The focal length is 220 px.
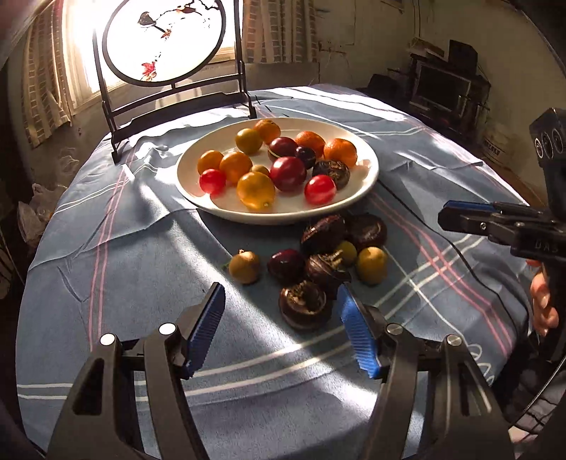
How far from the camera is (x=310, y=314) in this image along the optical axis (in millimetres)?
134

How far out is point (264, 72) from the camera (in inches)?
37.68

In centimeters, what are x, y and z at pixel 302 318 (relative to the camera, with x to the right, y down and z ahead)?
(1.5, 5.6, 13.5)

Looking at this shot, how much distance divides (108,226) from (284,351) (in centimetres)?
25.9

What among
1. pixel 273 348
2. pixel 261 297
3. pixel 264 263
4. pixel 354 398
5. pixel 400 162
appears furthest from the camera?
pixel 400 162

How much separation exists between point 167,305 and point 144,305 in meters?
0.02

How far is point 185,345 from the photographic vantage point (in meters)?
0.07

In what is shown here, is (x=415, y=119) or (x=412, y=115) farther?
(x=412, y=115)

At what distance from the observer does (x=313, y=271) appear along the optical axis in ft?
0.48

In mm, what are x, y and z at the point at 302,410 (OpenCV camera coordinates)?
(13, 110, 100)

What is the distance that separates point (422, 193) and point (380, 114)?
1.236 feet

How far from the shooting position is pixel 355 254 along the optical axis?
17.0 cm

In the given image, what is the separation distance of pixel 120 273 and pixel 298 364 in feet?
0.61

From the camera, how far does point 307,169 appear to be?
245 millimetres

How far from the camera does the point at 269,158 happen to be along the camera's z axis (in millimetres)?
270

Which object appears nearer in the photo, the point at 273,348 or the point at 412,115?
the point at 273,348

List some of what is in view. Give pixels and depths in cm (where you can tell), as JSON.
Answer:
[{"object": "white plate", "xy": [368, 176]}, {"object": "monitor", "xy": [442, 88], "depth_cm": 94.5}, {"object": "black stand", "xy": [166, 38]}, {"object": "blue striped cloth", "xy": [123, 247], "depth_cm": 19.7}]

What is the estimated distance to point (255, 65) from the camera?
91.8 centimetres
